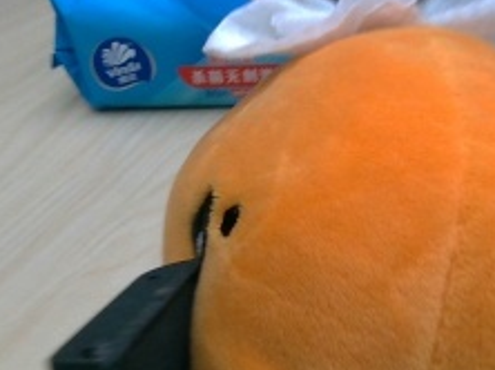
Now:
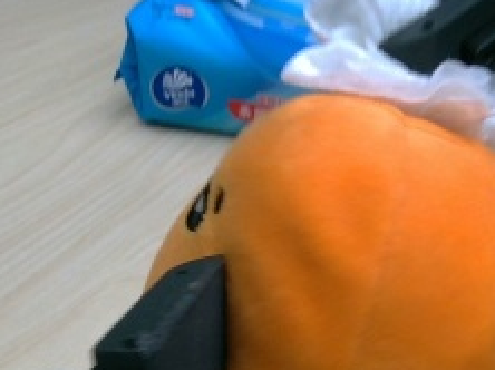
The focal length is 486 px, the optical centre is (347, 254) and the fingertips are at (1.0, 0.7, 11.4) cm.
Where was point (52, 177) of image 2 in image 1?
[0, 181]
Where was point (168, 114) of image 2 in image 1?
[118, 96]
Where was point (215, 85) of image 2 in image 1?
[159, 53]
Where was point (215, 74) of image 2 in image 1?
[157, 40]
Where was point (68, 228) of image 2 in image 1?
[20, 231]
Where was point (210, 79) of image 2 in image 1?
[153, 46]
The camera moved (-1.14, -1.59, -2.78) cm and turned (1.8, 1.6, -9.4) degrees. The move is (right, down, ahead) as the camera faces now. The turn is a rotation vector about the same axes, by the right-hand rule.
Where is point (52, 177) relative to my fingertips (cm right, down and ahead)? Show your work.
Match in image 1: (0, 181)
Lens distortion: small
Without the rotation = (0, 181) rotated by (-1.8, -1.6, 9.4) degrees = (-3, 138)
Disparity in x = -3 - 52 = -55 px
Pixels from centre = -3 - 347 = -350 px
Depth = (focal length * move right - pixels from centre * move ahead) / disparity = (486 * (-1.14) - (-350) * (-2.78)) / (-55) = (-554.04 - 973) / (-55) = -1527.04 / (-55) = 27.8 cm
Right of the camera: about -17.1 cm
Down from the camera: about -4.5 cm
Offset = (right, down, depth) - fingertips = (-17.1, -4.5, 27.8) - (1.0, 0.7, 11.4) = (-18.1, -5.2, 16.4) cm
Would closing now pinch that exact spot? no
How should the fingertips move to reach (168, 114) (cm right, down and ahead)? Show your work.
Match in image 1: (118, 96)
Lens distortion: small
Without the rotation = (118, 96) rotated by (-1.8, -1.6, 9.4) degrees = (132, 74)
Disparity in y = 74 - 114 = -40 px
Pixels from centre = 74 - 254 = -180 px
Depth = (focal length * move down - pixels from centre * move ahead) / disparity = (486 * (-1.59) - (-180) * (-2.78)) / (-40) = (-772.74 - 500.4) / (-40) = -1273.14 / (-40) = 31.8 cm
Right of the camera = (x - centre x) * depth / focal length = (168 - 347) * 31.8 / 486 = -11.7 cm
Down from the camera = (y - centre y) * depth / focal length = (114 - 254) * 31.8 / 486 = -9.2 cm
Offset = (right, down, depth) - fingertips = (-11.7, -9.2, 31.8) - (1.0, 0.7, 11.4) = (-12.7, -9.9, 20.4) cm
Would closing now pinch that exact spot? no
